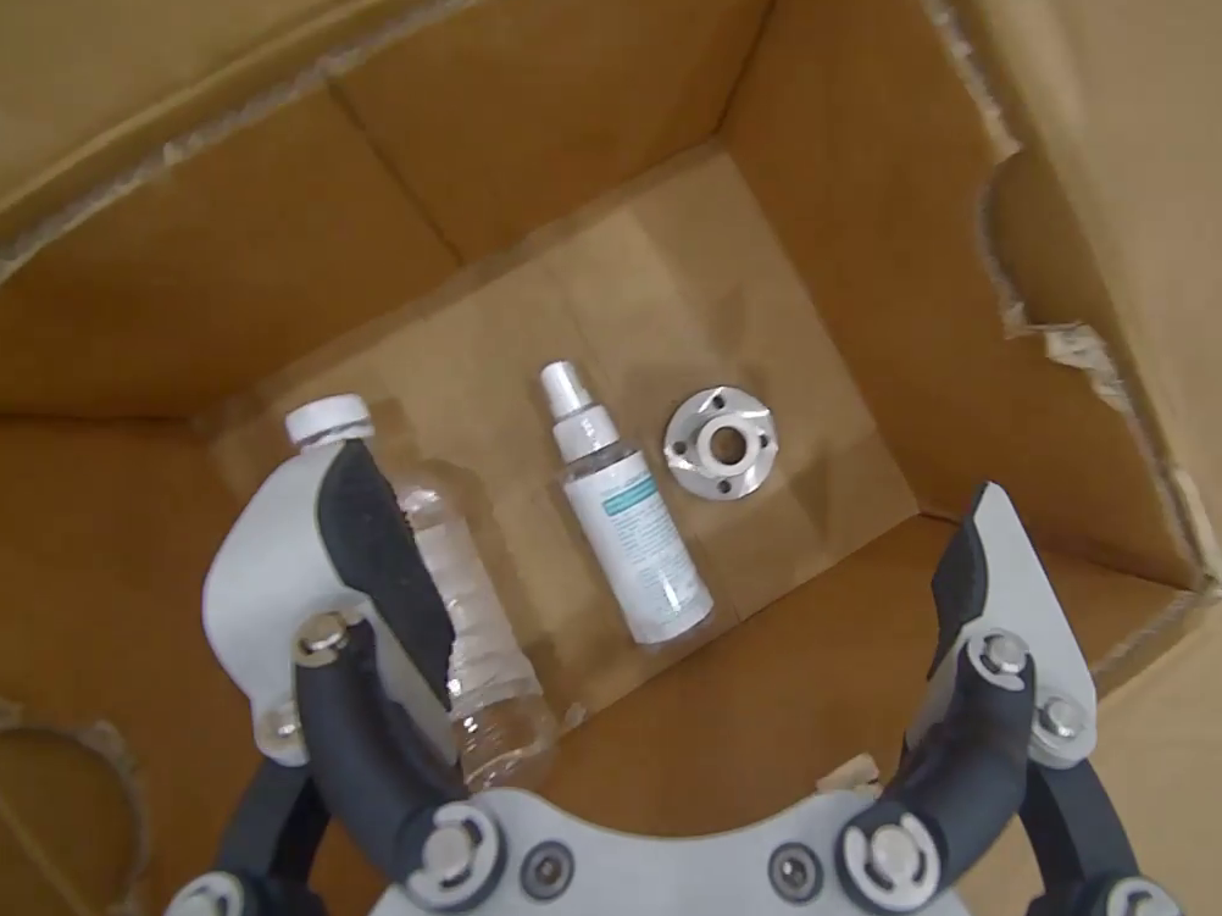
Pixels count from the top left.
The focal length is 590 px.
Input: Depth relative to the camera, the metal flange vs the open cardboard box located at column 527, row 117: closer or farther?
a: closer
b: farther
Output: b
Input: As the image shows it, is the open cardboard box located at column 527, row 117 left or right of the metal flange?
a: right
b: left
Output: b
Input: Going by the picture alone, is the spray bottle up or down from the open cardboard box located at column 527, row 117? Choose one.
a: down
b: up
Output: a
